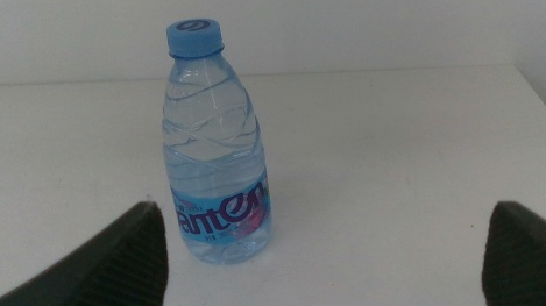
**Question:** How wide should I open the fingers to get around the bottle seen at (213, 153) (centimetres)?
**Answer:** 6.1cm

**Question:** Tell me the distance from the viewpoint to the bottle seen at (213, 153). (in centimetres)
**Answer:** 32.5cm

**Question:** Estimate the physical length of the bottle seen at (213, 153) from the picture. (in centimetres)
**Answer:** 16.7cm

